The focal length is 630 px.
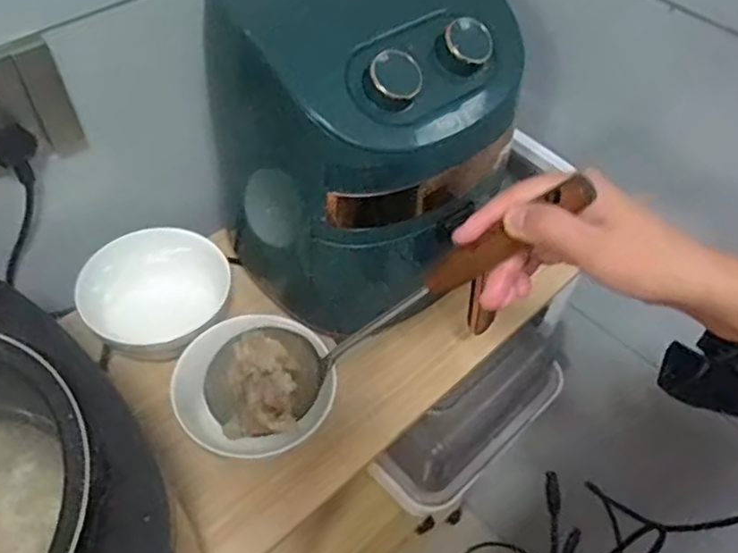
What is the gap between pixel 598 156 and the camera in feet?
2.271

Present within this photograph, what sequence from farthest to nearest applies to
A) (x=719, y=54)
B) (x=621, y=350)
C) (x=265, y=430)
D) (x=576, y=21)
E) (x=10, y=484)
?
(x=621, y=350) > (x=576, y=21) > (x=719, y=54) > (x=265, y=430) > (x=10, y=484)

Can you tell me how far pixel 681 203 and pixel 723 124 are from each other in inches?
4.62

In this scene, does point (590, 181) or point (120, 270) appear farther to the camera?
point (120, 270)

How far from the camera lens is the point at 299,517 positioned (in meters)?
0.515

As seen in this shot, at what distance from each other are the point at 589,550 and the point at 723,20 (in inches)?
29.00

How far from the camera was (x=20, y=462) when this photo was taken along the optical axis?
41.0cm

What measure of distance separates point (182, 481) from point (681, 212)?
0.564m

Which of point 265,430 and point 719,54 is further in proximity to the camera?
point 719,54

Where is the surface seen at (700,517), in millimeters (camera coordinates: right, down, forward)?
(415, 302, 788)

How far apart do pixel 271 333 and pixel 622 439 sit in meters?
0.557

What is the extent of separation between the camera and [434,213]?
20.32 inches

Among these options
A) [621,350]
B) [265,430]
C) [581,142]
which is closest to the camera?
[265,430]

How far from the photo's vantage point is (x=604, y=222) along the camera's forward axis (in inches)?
12.95

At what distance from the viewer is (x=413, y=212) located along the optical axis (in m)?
0.517

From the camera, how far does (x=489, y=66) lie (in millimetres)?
465

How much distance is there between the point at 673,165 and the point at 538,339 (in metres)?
0.251

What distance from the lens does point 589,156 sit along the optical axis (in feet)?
2.294

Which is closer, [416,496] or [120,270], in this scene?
[120,270]

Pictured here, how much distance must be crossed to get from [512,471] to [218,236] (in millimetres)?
648

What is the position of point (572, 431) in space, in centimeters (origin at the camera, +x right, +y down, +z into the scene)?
(29.3, 22.3, 90.8)

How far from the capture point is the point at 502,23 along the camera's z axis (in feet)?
1.561

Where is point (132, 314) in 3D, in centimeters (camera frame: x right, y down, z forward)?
(-20.6, 3.4, 55.3)
